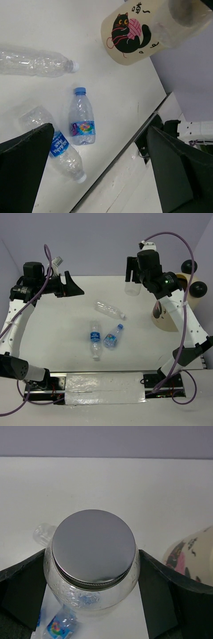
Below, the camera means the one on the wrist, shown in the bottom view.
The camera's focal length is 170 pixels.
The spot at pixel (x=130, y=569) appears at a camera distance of 12 centimetres.
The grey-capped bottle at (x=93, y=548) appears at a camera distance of 11 centimetres.
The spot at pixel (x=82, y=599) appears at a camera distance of 11 centimetres.
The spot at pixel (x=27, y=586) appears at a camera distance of 10 centimetres.
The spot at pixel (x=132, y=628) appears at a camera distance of 47 centimetres.
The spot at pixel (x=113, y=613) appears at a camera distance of 48 centimetres.
